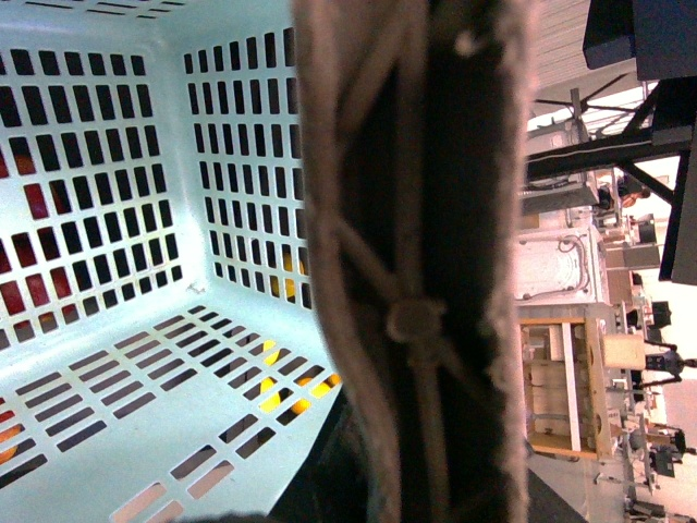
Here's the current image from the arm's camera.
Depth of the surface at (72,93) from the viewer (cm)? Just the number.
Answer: 26.1
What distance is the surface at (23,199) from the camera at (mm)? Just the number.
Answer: 255
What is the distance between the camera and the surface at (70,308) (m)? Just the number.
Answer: 0.294
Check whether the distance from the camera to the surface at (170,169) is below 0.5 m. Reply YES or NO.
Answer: YES
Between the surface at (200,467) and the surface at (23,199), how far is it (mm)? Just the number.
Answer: 188
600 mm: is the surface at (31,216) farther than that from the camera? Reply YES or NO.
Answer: NO
